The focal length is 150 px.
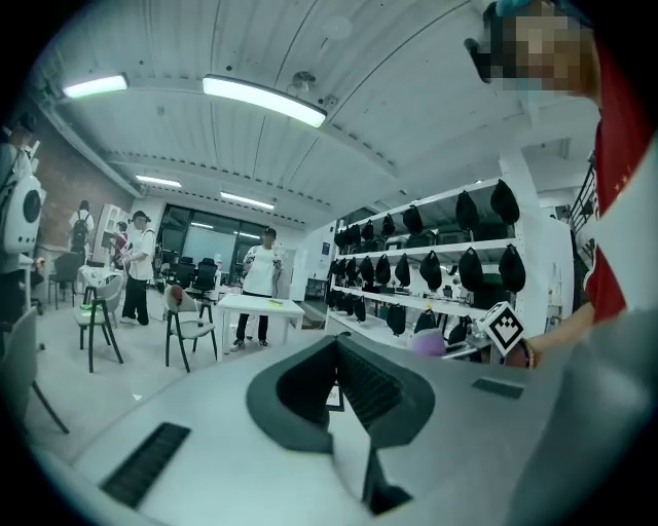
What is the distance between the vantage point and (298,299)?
4664 mm

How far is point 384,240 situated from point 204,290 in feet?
13.579

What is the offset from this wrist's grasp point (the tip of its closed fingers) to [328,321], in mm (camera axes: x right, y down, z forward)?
(-64, 800, 2008)

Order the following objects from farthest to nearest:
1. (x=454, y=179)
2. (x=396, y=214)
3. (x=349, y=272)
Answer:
(x=454, y=179)
(x=349, y=272)
(x=396, y=214)

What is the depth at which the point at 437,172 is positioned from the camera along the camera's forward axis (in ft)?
5.427

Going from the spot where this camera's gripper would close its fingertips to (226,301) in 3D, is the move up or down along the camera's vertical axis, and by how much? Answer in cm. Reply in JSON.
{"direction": "down", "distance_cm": 33.2}

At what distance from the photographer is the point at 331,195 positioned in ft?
10.695

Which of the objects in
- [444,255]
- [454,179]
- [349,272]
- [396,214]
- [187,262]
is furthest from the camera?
[187,262]

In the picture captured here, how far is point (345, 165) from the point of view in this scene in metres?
2.254

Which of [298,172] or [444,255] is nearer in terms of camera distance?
[444,255]

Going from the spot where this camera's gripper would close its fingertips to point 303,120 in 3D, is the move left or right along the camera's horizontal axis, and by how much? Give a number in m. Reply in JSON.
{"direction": "left", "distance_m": 0.279}

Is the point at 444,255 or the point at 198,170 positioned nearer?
the point at 444,255

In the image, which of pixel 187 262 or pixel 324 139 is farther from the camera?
pixel 187 262

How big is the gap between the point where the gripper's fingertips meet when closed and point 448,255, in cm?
130.8

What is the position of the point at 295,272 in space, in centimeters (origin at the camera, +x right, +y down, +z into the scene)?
(-113.5, 36.2, 470.1)

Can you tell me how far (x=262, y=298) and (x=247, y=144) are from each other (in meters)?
2.283

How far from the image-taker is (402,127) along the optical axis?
1.389 m

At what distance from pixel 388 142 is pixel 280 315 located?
240.5 centimetres

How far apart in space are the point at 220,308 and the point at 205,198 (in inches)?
168.14

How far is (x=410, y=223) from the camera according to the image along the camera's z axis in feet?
3.876

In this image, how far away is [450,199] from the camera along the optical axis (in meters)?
1.010

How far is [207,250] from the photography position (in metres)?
3.746

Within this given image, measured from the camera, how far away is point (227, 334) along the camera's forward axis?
1.578 m

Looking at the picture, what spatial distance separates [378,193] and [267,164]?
2033mm

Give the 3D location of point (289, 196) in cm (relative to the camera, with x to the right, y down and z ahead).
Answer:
(-95.1, -142.8, 323.0)

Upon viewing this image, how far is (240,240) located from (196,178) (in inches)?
80.59

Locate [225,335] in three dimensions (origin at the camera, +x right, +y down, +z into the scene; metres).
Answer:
(-1.284, 0.898, 1.551)
